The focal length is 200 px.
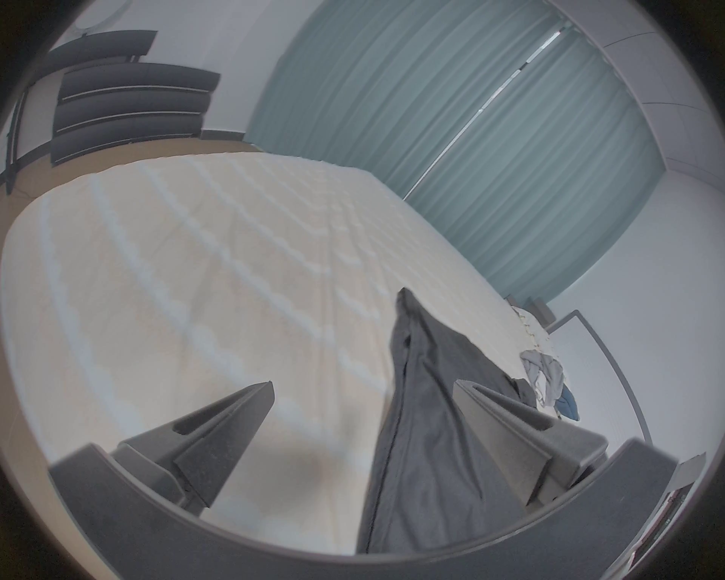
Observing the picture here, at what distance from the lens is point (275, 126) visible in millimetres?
1429

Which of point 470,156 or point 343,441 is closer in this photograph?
point 343,441

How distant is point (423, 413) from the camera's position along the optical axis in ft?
0.631

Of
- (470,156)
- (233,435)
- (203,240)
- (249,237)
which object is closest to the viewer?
(233,435)

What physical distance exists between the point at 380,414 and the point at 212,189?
354mm

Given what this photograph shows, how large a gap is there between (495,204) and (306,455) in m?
1.734

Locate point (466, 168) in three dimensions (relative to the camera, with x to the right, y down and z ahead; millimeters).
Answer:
(773, -891, 1188)

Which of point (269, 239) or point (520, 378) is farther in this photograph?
point (520, 378)

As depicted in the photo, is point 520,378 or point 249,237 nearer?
point 249,237

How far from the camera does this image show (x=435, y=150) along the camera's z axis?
3.934 ft

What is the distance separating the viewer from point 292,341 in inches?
6.61

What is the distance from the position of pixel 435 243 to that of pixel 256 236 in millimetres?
773

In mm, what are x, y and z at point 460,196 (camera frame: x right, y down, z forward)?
(757, -710, 1303)

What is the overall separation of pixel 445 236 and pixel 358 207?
48.15 inches

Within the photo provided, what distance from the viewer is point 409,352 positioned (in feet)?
0.796

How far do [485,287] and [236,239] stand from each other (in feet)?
3.938

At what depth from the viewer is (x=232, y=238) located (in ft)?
0.644

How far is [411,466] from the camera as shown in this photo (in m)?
0.142

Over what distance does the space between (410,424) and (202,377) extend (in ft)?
0.621

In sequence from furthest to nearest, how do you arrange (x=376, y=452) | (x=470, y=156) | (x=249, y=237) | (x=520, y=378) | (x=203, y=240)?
(x=470, y=156) > (x=520, y=378) > (x=249, y=237) > (x=203, y=240) > (x=376, y=452)

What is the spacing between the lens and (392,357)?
0.228m

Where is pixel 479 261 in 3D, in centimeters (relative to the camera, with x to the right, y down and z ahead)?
(101.3, -24.4, 151.0)

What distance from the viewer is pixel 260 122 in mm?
1422
